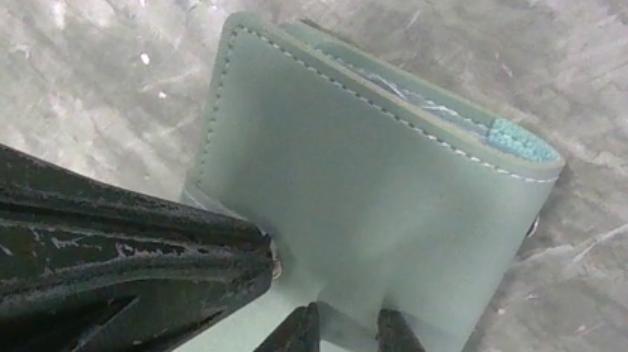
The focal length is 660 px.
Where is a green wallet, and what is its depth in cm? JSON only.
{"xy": [392, 182], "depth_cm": 13.6}
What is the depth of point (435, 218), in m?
0.14
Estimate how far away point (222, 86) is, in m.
0.14
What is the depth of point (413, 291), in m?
0.14
